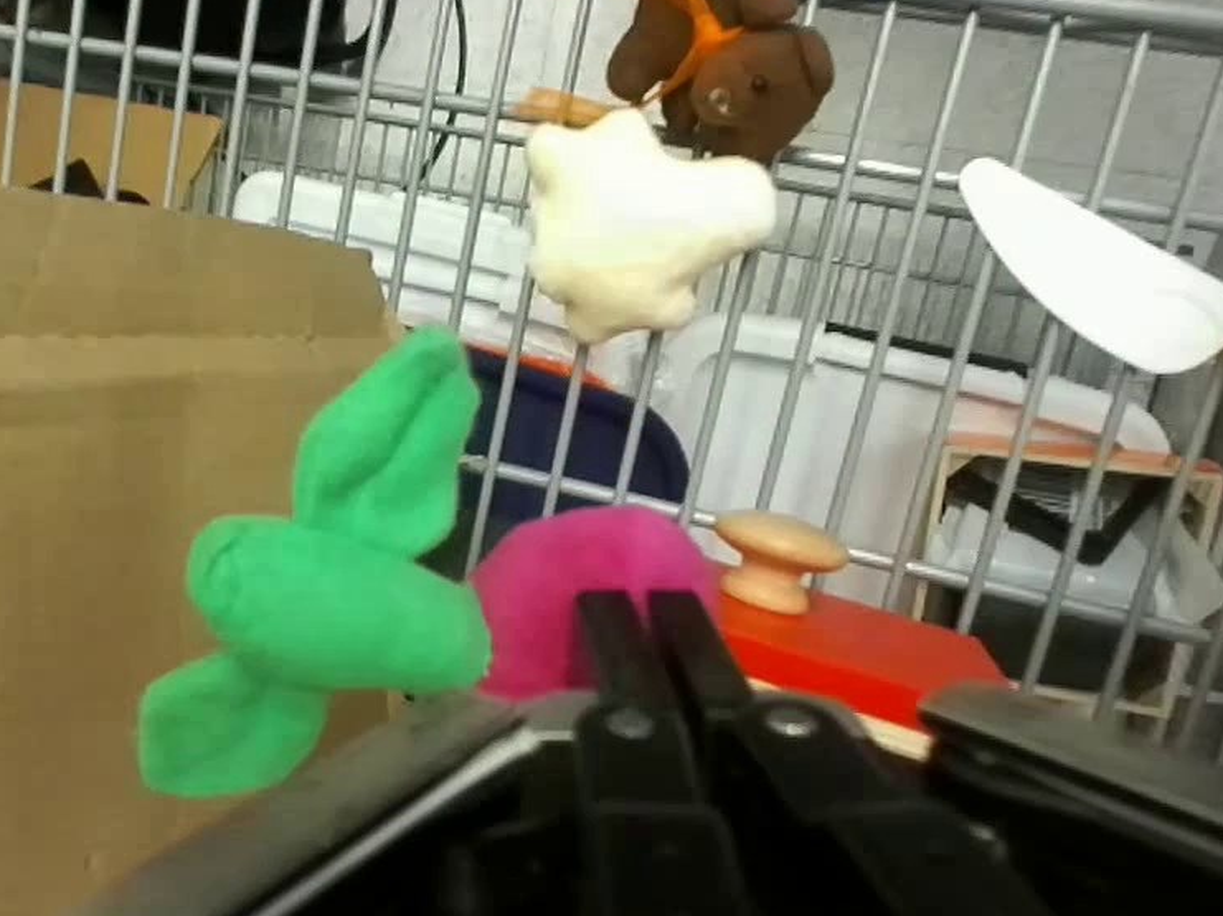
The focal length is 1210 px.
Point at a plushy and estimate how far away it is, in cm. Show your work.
Position in the image: (738, 68)
Edges: (609, 60), (832, 60)
Apparent size = 832 - 609 = 223 px
True size ≈ 5.7 cm
Depth = focal length · true size / apparent size = 1210 · 5.7 / 223 = 30.9 cm
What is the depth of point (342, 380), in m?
0.334
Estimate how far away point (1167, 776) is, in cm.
11.9
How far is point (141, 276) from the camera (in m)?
0.258
